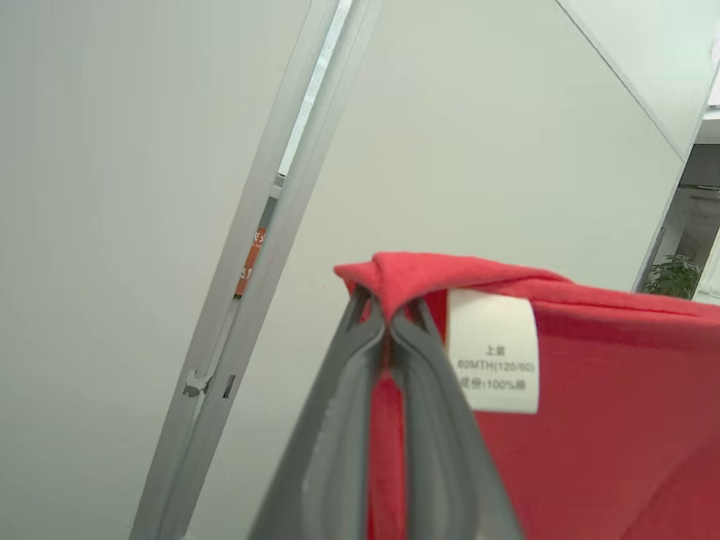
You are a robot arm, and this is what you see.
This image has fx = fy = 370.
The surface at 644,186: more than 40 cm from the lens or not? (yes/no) Yes.
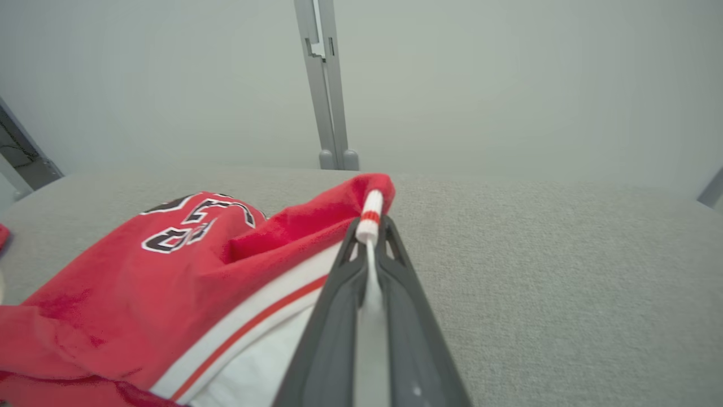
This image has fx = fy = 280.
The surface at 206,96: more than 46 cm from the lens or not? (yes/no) Yes.
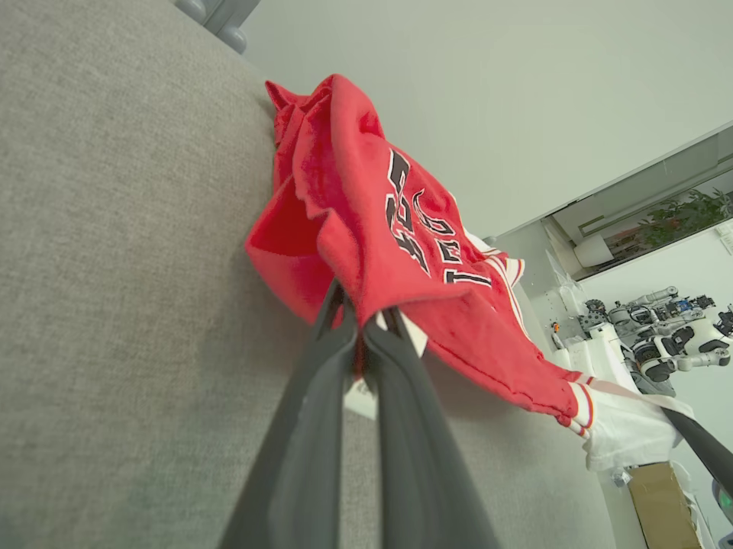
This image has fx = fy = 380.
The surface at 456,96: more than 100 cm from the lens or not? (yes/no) No.
